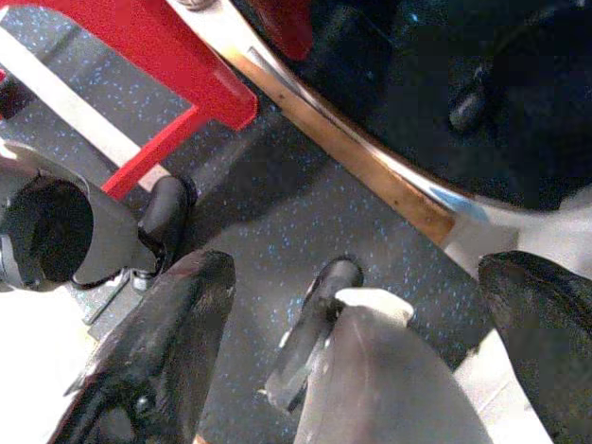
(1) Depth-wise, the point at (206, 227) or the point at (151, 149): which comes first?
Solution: the point at (151, 149)
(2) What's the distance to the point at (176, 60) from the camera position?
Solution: 403 mm
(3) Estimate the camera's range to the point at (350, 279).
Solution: 591 mm
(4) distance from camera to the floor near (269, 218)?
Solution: 631 mm
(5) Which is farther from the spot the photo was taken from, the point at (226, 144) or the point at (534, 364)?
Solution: the point at (226, 144)
